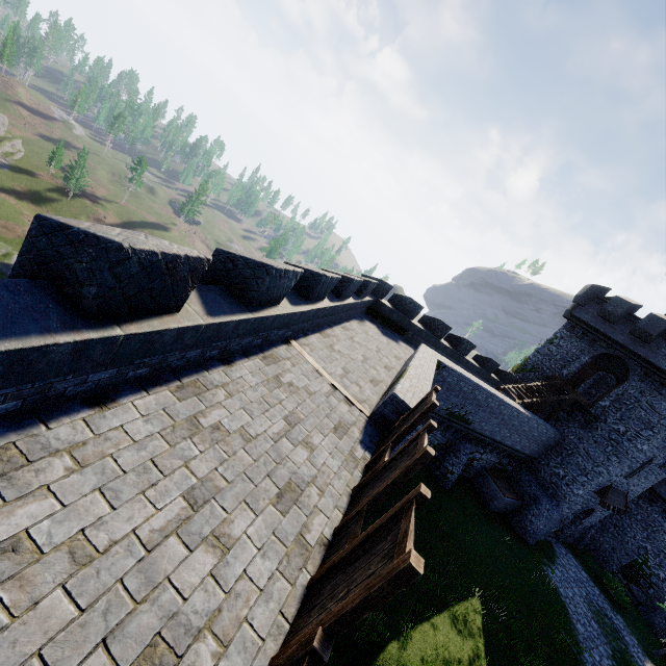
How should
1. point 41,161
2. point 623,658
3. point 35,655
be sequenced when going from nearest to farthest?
point 35,655 → point 623,658 → point 41,161

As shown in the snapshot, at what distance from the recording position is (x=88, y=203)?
66.5 m

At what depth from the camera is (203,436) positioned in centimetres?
476

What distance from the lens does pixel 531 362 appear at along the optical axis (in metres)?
28.7

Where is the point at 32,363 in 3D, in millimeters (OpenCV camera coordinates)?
(-2770, 283, 3072)

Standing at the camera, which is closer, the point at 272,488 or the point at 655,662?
the point at 272,488

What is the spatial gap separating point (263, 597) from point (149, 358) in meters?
3.20

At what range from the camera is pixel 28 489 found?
3023mm

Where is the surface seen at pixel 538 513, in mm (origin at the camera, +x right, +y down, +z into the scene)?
(14407, 12657, 23344)

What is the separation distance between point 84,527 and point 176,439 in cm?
142

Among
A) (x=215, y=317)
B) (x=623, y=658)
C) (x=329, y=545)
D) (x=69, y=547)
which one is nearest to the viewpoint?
(x=69, y=547)

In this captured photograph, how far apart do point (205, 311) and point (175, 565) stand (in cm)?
334

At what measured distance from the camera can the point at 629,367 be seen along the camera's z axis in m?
23.5

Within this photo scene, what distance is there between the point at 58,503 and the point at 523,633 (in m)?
20.3

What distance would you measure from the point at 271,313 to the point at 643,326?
27.9 meters

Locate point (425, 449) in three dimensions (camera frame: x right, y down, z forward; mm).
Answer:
(1197, 1508, 4328)

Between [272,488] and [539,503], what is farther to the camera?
[539,503]

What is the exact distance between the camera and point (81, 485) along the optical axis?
10.9 feet

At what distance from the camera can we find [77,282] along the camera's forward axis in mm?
3516

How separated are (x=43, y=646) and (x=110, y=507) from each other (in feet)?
3.58

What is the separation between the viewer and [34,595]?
2566mm

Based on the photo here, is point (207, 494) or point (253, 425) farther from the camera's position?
point (253, 425)

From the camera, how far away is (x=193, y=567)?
3.40m
